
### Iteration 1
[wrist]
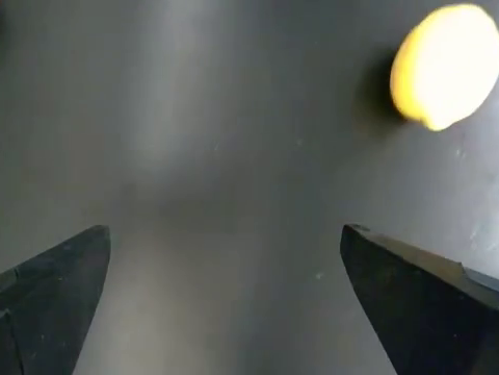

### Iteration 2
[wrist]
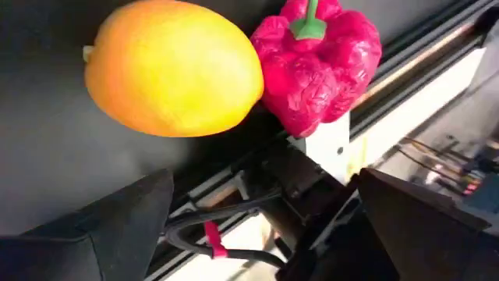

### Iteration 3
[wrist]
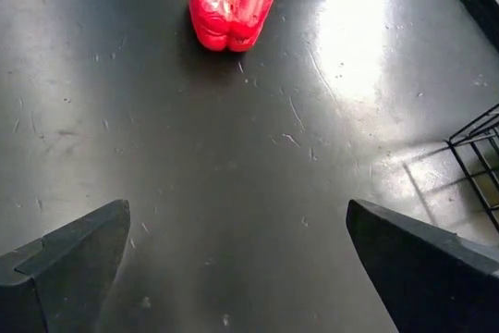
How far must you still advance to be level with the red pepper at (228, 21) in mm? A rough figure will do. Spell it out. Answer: One hundred twenty-two millimetres
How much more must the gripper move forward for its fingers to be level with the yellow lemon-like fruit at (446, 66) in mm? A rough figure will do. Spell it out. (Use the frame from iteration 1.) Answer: One hundred fifty-two millimetres
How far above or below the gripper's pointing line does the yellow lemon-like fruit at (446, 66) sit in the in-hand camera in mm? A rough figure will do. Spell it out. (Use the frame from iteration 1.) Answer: Fifty-three millimetres up
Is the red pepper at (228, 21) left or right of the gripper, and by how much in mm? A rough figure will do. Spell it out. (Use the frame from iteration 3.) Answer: Three millimetres left
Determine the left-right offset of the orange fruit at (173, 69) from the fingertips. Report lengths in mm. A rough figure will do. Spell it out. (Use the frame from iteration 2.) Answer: Forty-one millimetres left
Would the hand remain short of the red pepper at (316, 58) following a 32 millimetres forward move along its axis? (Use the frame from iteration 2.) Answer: Yes
